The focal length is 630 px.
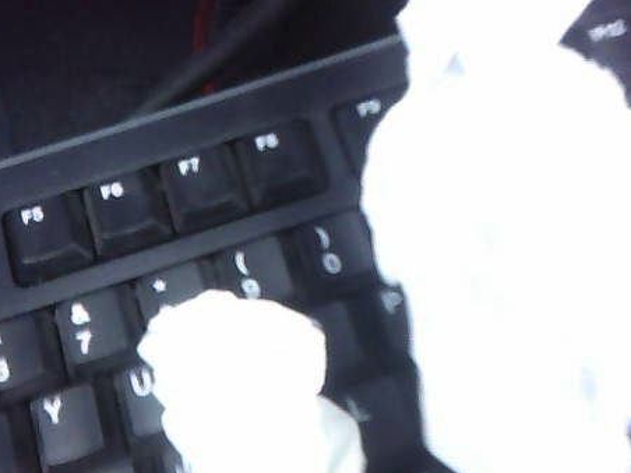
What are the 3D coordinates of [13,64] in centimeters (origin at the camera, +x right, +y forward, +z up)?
(-9.4, 19.6, 5.3)

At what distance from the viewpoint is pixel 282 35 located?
16.1cm

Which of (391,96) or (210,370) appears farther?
(391,96)

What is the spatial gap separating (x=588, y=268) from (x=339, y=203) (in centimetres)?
5.0

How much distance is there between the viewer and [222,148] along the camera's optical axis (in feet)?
0.460

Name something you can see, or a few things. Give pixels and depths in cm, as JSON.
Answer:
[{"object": "small white paper ball", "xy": [242, 413], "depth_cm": 10.5}, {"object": "larger white ball", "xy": [507, 254], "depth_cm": 10.5}]

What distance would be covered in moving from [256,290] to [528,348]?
0.054 metres

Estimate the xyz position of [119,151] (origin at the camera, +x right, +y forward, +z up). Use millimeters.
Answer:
(-44, 141, 19)

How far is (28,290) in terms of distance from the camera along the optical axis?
0.432 ft

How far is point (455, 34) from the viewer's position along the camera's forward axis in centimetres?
10.6

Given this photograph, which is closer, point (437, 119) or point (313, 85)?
point (437, 119)

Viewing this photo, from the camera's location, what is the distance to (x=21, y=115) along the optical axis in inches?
7.34

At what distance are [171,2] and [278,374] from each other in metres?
0.140

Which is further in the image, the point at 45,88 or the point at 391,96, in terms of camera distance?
the point at 45,88

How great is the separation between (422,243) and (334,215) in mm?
29

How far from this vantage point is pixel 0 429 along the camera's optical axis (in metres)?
0.122

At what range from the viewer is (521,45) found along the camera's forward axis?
10.2 centimetres

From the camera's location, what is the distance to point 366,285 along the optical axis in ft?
0.424
